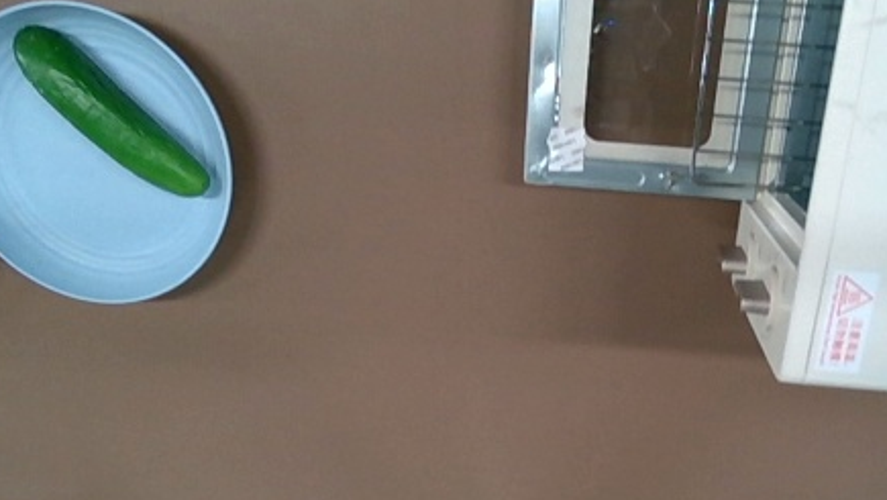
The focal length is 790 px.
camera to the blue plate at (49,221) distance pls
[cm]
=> 61.9 cm
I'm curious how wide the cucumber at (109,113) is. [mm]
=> 42 mm
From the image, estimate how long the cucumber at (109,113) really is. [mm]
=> 161 mm
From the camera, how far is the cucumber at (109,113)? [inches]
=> 21.9 in
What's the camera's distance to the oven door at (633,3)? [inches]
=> 21.6 in
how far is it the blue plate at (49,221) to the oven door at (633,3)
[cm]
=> 48.2 cm
